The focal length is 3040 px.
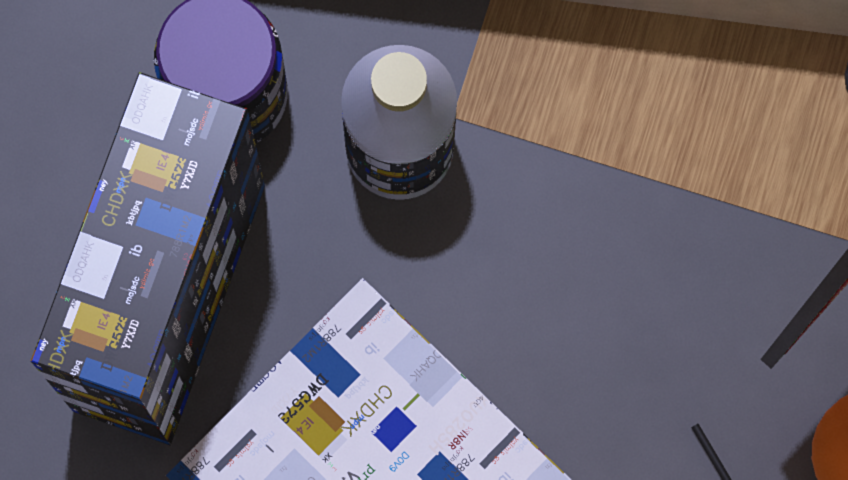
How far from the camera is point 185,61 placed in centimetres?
170.5

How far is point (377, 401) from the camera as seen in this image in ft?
5.73

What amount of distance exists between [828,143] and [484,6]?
221mm

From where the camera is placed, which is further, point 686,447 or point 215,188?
point 686,447

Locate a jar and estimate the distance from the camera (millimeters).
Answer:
[225,57], 1706 millimeters

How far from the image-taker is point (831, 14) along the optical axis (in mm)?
1780

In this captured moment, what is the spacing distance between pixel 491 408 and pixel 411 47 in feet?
0.71

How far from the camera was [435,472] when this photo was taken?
1.74 m

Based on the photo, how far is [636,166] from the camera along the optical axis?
180.6cm

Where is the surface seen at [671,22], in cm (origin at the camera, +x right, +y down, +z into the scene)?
(14.8, -13.0, 182.3)

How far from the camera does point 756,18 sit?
1.81 m

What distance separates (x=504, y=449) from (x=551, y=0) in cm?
27.8

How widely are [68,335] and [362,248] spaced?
0.27 metres

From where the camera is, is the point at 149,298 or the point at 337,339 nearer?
the point at 149,298

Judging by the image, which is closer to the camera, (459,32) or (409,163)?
(409,163)

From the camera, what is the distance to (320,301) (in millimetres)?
1792

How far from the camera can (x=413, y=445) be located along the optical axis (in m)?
1.74

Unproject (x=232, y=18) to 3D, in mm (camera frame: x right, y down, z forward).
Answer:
(-108, -124, 1710)
